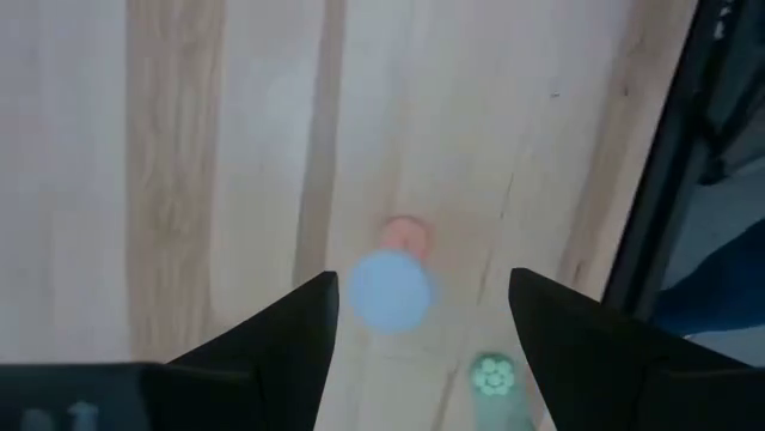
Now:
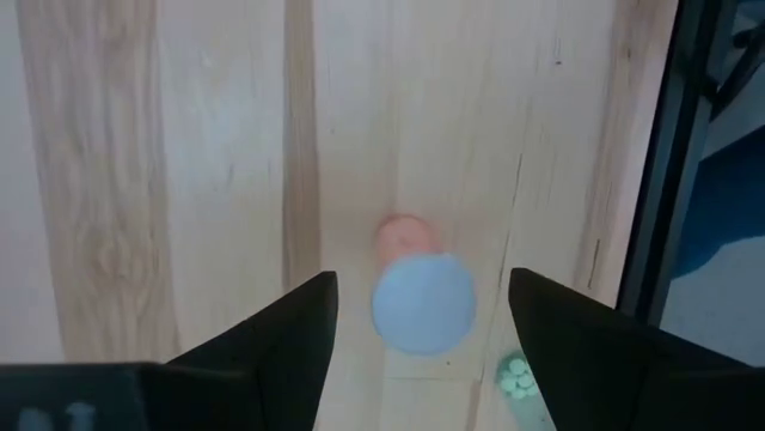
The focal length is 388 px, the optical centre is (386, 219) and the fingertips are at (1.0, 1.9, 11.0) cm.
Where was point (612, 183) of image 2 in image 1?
[599, 211]
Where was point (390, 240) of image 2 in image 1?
[390, 237]
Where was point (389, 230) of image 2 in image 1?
[389, 229]
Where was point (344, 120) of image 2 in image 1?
[360, 126]
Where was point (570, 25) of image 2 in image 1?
[571, 62]
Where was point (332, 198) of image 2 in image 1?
[343, 195]
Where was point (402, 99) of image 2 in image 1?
[410, 113]
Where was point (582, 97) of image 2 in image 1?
[576, 128]
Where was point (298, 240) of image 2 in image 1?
[310, 229]
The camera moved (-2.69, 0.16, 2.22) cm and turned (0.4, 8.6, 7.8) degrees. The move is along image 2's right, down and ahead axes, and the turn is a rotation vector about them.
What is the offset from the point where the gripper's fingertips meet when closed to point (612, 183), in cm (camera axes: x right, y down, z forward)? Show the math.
In image 1: (599, 211)
Lens distortion: small
Without the rotation = (599, 211) rotated by (-0.4, -8.6, -7.8) degrees = (526, 191)
Disparity in x = 526 − 612 = -86 px
Pixels from centre = 526 − 386 = 140 px
Depth = (focal length × move right − pixels from centre × move ahead) / disparity = (388 × (-2.69) − 140 × 2.22) / (-86) = (-1043.72 − 310.8) / (-86) = -1354.52 / (-86) = 15.8 cm
Right of the camera ≈ 9.4 cm
Down from the camera ≈ -1.4 cm
From the fingertips = (right, down, depth) − fingertips = (9.4, -1.4, 15.8) − (1.0, 1.9, 11.0) = (8.4, -3.3, 4.8) cm
Between the fingers? no
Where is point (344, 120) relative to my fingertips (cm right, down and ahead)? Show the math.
In image 1: (360, 126)
Lens distortion: small
Without the rotation = (360, 126) rotated by (-0.4, -8.6, -7.8) degrees = (288, 135)
Disparity in x = 288 − 344 = -56 px
Pixels from centre = 288 − 386 = -98 px
Depth = (focal length × move right − pixels from centre × move ahead) / disparity = (388 × (-2.69) − (-98) × 2.22) / (-56) = (-1043.72 − (-217.56)) / (-56) = -826.16 / (-56) = 14.8 cm
Right of the camera = (x − centre x) × depth / focal length = (344 − 386) × 14.8 / 388 = -1.6 cm
Down from the camera = (y − centre y) × depth / focal length = (120 − 219) × 14.8 / 388 = -3.8 cm
From the fingertips = (right, down, depth) − fingertips = (-1.6, -3.8, 14.8) − (1.0, 1.9, 11.0) = (-2.6, -5.7, 3.8) cm
Between the fingers? no
